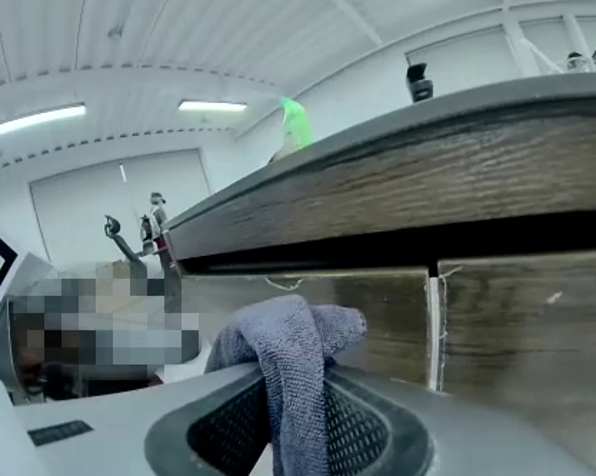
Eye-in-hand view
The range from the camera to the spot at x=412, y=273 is 13 centimeters.
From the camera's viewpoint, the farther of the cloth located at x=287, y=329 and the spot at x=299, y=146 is the spot at x=299, y=146.
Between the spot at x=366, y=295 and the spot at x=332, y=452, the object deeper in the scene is the spot at x=366, y=295.
